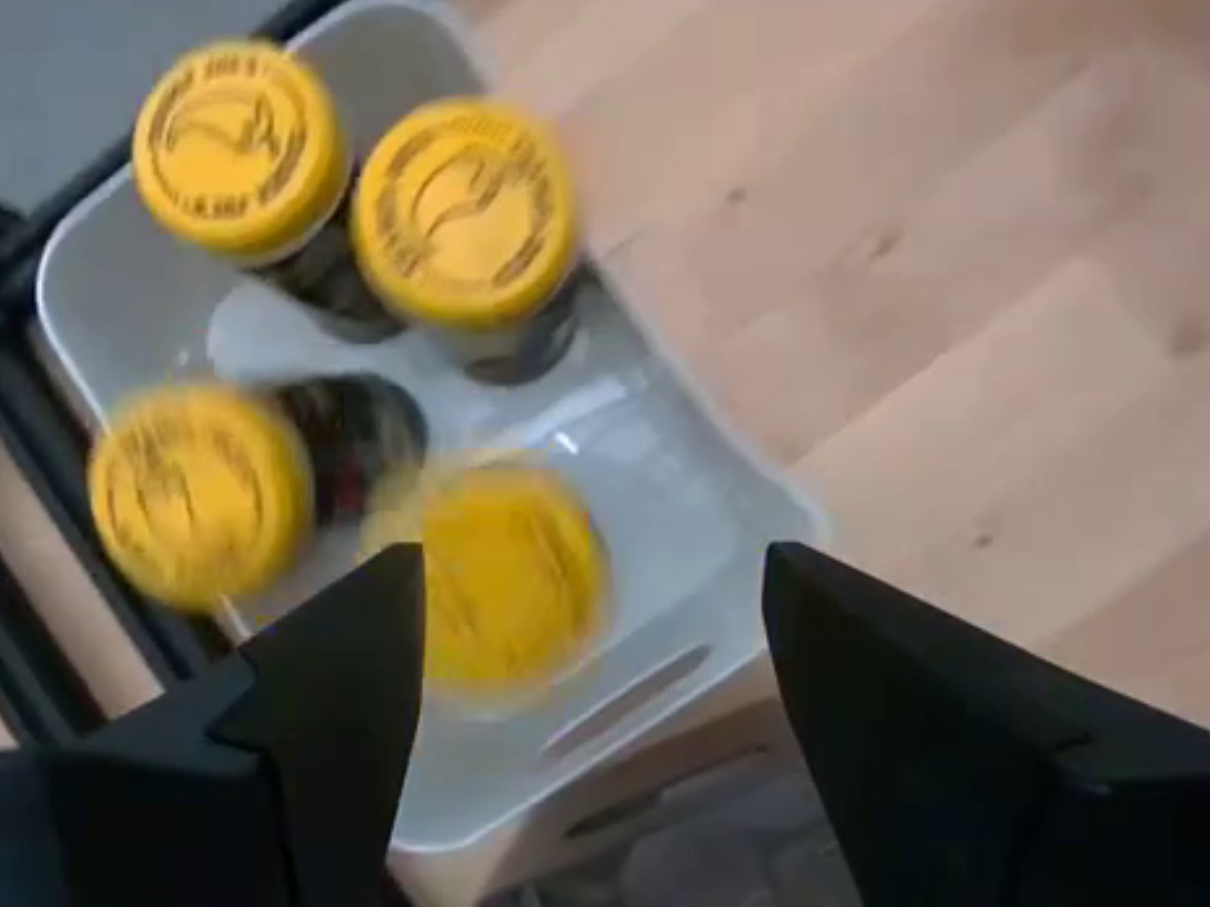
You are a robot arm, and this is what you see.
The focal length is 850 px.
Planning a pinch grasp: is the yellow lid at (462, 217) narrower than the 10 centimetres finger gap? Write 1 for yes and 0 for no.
1

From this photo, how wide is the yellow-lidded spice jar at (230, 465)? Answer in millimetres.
About 43 millimetres across.

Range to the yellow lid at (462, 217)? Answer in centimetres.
That's 17.9 centimetres.

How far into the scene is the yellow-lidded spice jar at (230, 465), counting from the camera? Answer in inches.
7.0 inches from the camera.

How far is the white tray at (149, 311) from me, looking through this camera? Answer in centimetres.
Around 27.1 centimetres.

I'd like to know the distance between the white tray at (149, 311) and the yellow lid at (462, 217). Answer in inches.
The distance is about 5.5 inches.

